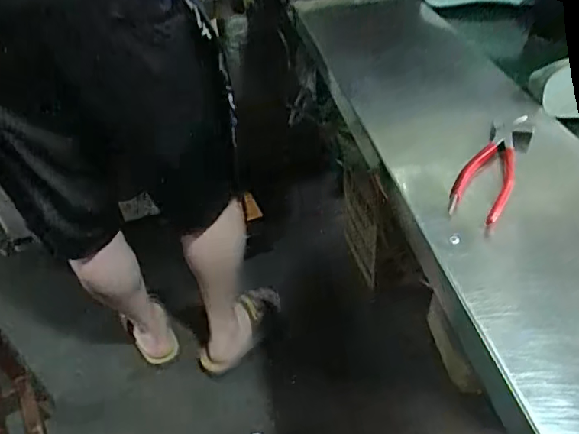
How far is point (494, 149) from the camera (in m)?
0.548
